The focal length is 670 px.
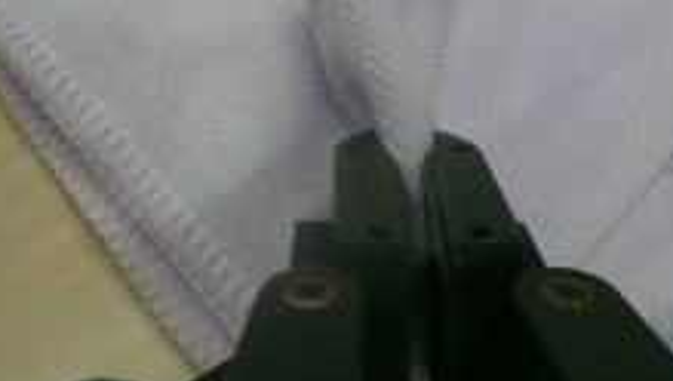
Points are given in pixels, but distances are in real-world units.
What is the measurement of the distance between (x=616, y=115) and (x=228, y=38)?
0.095 m

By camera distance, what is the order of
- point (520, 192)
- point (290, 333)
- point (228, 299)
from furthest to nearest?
point (520, 192)
point (228, 299)
point (290, 333)

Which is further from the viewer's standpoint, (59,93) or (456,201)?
(59,93)

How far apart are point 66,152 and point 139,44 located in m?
0.025

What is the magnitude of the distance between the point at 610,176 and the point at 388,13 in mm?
67

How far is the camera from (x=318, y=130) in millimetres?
130

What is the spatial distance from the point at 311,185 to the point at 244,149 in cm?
1.4

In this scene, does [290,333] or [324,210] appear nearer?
[290,333]

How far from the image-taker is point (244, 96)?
0.419 ft

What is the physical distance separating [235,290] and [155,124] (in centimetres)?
3.4

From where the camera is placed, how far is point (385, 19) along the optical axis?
0.123 metres

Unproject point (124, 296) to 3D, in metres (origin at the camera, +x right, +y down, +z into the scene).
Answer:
(-0.035, 0.018, 0.113)

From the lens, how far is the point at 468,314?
7.9 cm

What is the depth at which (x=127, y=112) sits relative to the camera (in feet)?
0.384

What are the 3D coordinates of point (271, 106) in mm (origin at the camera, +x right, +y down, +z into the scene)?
(-13, -16, 129)

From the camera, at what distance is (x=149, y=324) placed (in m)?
0.112

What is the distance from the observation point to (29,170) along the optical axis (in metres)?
0.119

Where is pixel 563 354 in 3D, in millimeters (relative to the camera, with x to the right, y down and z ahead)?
(21, 15, 63)

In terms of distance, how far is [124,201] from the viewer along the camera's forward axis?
0.108m

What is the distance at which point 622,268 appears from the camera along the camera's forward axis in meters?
0.156

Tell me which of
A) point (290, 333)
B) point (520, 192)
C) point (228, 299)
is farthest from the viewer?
point (520, 192)

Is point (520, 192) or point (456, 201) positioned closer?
point (456, 201)

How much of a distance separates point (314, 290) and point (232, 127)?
0.058 metres
